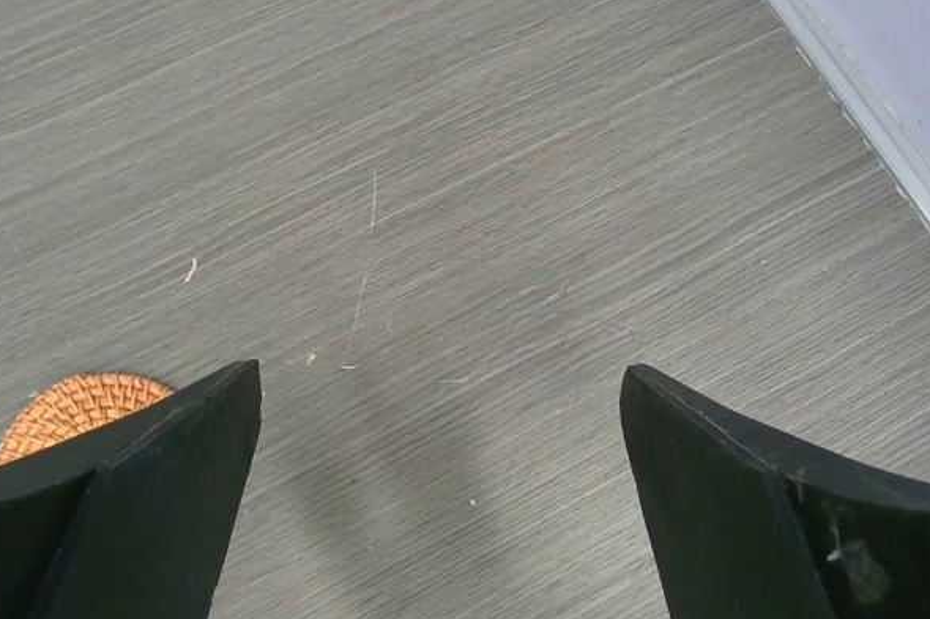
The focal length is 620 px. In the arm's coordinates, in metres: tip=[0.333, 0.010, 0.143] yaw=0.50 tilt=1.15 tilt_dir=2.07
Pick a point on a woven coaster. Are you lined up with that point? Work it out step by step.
Woven coaster: at (79, 408)
Going straight down, the gripper lands at: (446, 424)
Offset right in the image ≈ -0.161 m
Offset up in the image ≈ 0.006 m
Image right, in the arm's axes = (cos(yaw), sin(yaw)) = (cos(0.50), sin(0.50)) = (0.878, 0.479)
Image up, in the arm's axes = (-sin(yaw), cos(yaw)) = (-0.479, 0.878)
Move = offset right * image right + offset up * image up = -0.161 * (0.878, 0.479) + 0.006 * (-0.479, 0.878) = (-0.144, -0.072) m
Target = tip + move = (0.333, 0.010) + (-0.144, -0.072) = (0.189, -0.062) m
Length of the move = sqrt((-0.144)^2 + (-0.072)^2) = 0.161 m
Lined up (within 0.02 m)? 0.161 >= 0.02, so no
